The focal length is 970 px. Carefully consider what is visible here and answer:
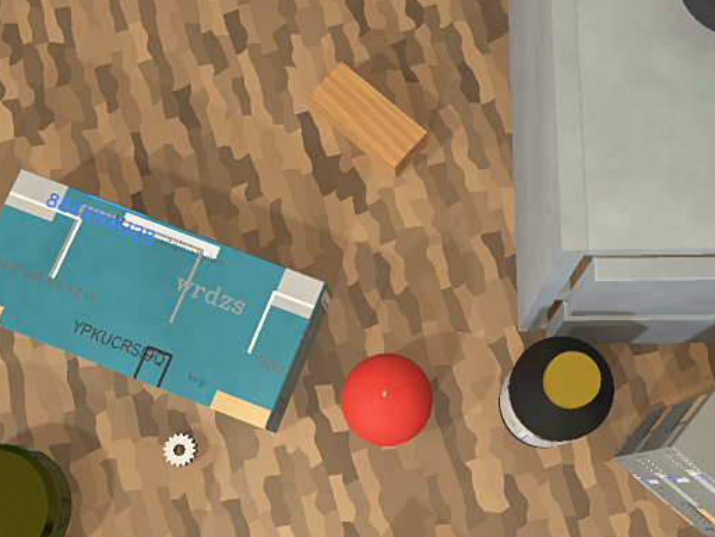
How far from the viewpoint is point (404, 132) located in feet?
2.257

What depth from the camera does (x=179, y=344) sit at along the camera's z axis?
644 millimetres

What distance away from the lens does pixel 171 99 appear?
73.5 cm

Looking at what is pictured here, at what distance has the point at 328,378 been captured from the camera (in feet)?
2.229

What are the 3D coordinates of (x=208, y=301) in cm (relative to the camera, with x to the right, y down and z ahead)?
(-9.7, 2.2, 64.9)

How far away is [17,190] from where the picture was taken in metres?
0.676

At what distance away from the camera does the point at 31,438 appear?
68.6 centimetres

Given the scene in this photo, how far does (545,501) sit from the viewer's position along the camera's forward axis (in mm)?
649

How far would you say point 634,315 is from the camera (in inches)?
22.20

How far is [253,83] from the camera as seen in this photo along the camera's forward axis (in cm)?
73.3
